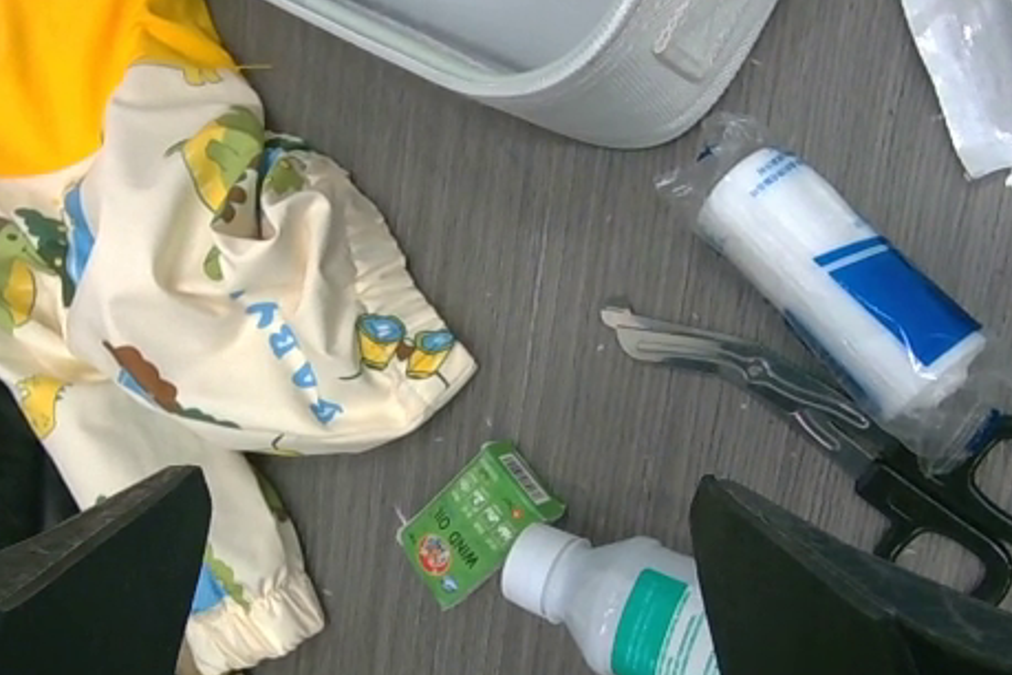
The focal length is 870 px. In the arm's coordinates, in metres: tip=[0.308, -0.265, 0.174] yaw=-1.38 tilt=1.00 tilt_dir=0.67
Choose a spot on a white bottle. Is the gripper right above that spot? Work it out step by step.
White bottle: pixel (627, 601)
Spot straight below the gripper: (735, 431)
Gap right in the image: about -0.018 m
Gap up in the image: about -0.049 m
Image right, in the arm's axes = (cos(yaw), sin(yaw)) = (cos(-1.38), sin(-1.38)) = (0.190, -0.982)
Image up, in the arm's axes = (-sin(yaw), cos(yaw)) = (0.982, 0.190)
Move = gap right * image right + gap up * image up = -0.018 * (0.190, -0.982) + (-0.049) * (0.982, 0.190) = (-0.052, 0.008) m
Goal = tip + move = (0.308, -0.265) + (-0.052, 0.008) = (0.256, -0.257) m
Distance to move = sqrt((-0.052)^2 + 0.008^2) = 0.053 m
Lined up (within 0.02 m)? 0.053 >= 0.02, so no
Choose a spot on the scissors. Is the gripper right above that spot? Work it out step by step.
Scissors: pixel (922, 501)
Spot straight below the gripper: (735, 431)
Gap right in the image: about 0.055 m
Gap up in the image: about -0.017 m
Image right, in the arm's axes = (cos(yaw), sin(yaw)) = (cos(-1.38), sin(-1.38)) = (0.190, -0.982)
Image up, in the arm's axes = (-sin(yaw), cos(yaw)) = (0.982, 0.190)
Move = gap right * image right + gap up * image up = 0.055 * (0.190, -0.982) + (-0.017) * (0.982, 0.190) = (-0.006, -0.057) m
Goal = tip + move = (0.308, -0.265) + (-0.006, -0.057) = (0.302, -0.322) m
Distance to move = sqrt((-0.006)^2 + (-0.057)^2) = 0.057 m
Lined up (within 0.02 m)? 0.057 >= 0.02, so no
